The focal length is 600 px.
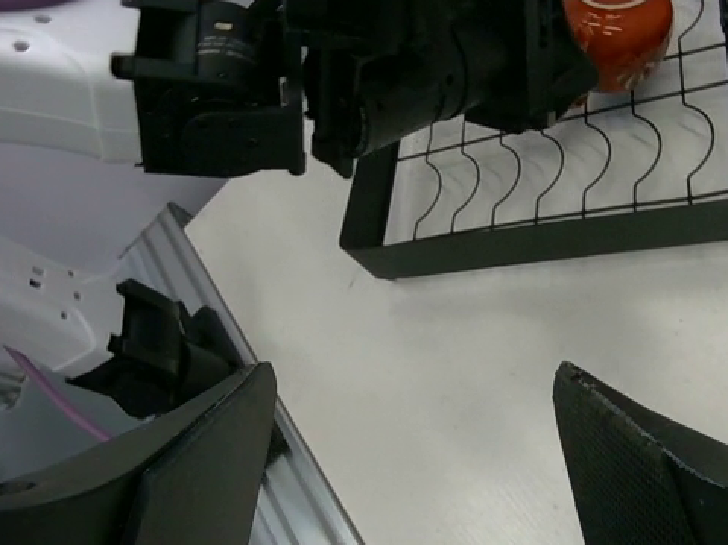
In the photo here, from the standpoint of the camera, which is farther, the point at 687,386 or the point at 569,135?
the point at 569,135

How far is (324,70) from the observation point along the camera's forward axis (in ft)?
0.881

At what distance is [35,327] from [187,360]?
125 mm

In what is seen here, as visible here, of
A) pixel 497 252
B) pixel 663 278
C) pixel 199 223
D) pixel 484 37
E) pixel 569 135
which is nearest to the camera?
pixel 484 37

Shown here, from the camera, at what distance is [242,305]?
616 mm

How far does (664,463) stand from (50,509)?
2.99 inches

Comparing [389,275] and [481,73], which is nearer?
[481,73]

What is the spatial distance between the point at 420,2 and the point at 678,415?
27.8 centimetres

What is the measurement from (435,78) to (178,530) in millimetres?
250

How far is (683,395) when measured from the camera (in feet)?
1.145

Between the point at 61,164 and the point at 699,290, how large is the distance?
0.640 meters

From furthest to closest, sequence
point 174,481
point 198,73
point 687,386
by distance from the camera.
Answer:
point 687,386
point 198,73
point 174,481

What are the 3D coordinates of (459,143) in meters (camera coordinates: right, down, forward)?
(0.085, -0.114, 0.529)

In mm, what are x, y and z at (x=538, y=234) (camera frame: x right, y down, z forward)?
(118, -26, 395)

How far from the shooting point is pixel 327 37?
0.837 feet

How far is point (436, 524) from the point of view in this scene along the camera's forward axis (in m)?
0.401

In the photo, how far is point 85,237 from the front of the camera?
743mm

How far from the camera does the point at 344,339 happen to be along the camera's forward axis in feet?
1.710

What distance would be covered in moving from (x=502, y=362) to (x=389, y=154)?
220 mm

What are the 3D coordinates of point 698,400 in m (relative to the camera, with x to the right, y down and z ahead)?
(0.203, 0.077, 0.343)

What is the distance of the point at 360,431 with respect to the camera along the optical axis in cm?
47.0

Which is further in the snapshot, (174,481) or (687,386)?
(687,386)

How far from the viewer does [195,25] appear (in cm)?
26.4
